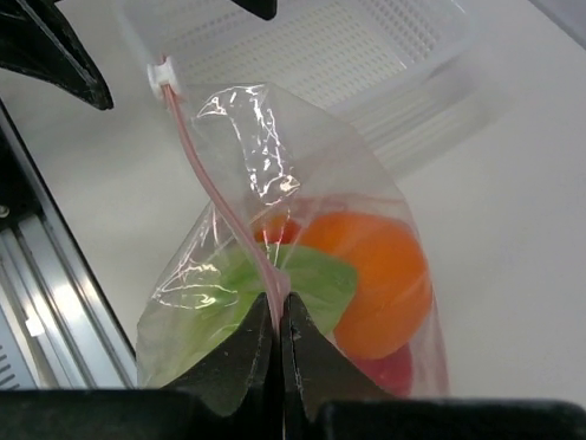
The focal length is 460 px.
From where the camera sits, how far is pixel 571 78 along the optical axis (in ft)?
2.041

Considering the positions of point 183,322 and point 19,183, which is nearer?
point 183,322

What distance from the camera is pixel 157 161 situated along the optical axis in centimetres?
54.3

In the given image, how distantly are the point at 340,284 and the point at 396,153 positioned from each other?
0.417 m

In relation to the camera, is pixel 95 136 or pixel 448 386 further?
pixel 95 136

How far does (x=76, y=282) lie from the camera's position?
480 mm

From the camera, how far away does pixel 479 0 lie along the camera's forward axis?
677 millimetres

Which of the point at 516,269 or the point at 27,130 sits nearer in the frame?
the point at 516,269

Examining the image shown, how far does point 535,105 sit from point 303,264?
1.830 ft

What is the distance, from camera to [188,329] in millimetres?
151

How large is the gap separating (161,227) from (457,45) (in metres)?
0.374

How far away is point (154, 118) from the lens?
1.861 ft

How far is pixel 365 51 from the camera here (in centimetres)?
62.0

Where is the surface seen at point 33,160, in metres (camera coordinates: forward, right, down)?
(0.537, -0.303, -0.069)

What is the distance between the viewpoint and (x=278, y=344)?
103mm

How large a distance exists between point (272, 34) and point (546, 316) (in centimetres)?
47.9

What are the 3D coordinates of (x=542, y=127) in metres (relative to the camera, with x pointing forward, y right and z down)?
(0.586, 0.315, -0.117)

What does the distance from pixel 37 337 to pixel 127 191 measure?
0.180 m

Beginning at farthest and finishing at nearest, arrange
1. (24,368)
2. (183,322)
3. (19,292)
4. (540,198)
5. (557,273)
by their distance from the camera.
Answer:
(540,198) > (557,273) > (19,292) > (24,368) > (183,322)

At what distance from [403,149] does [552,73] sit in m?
0.249

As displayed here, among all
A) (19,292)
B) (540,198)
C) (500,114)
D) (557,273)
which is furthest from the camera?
(500,114)

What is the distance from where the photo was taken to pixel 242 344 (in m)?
0.100

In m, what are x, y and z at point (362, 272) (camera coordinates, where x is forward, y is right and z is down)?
(0.181, 0.027, 0.021)
